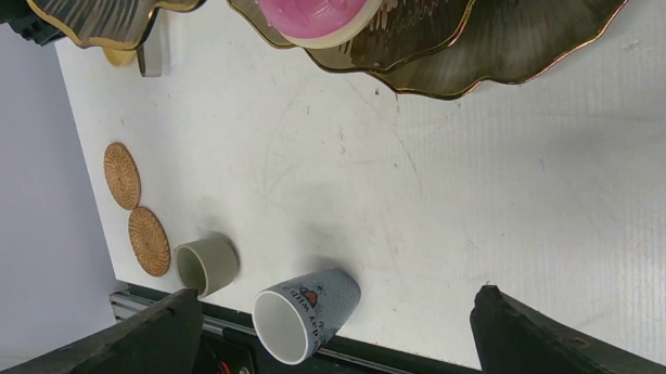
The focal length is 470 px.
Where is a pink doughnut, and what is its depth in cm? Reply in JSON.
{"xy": [318, 9], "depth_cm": 20.7}
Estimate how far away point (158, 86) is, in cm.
56.7
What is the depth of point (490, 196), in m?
0.342
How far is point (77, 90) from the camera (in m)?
0.703
